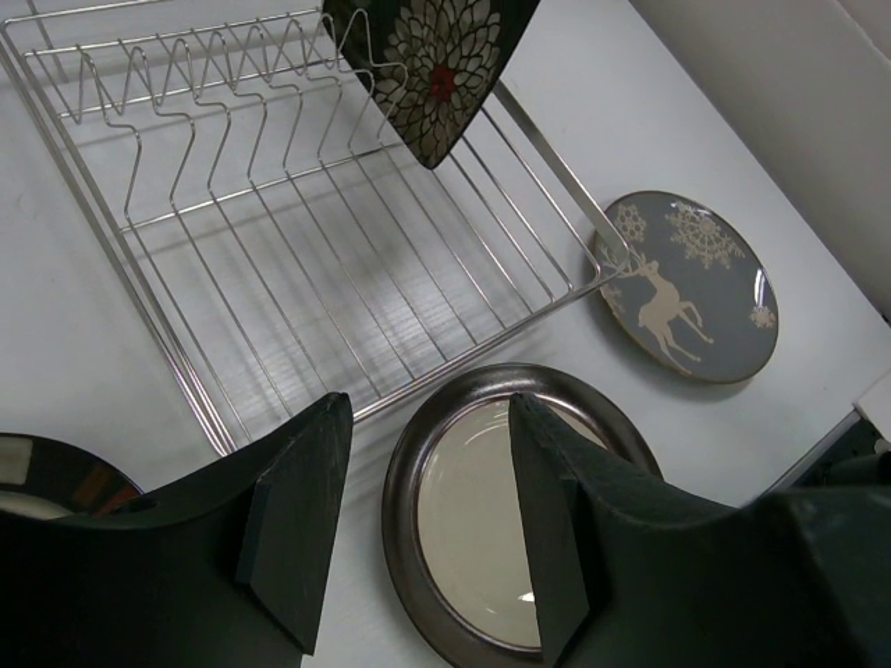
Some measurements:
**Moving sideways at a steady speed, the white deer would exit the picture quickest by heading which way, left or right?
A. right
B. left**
A

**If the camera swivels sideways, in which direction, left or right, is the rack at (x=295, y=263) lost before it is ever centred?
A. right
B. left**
A

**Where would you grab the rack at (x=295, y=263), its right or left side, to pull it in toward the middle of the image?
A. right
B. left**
A

